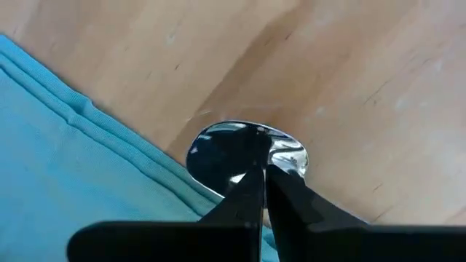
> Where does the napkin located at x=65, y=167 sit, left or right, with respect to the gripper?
left
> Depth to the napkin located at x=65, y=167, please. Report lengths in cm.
12.0 cm
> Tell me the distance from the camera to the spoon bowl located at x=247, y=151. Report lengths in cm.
10.8 cm
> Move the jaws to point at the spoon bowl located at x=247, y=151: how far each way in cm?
0.4 cm to the left and 1.0 cm up
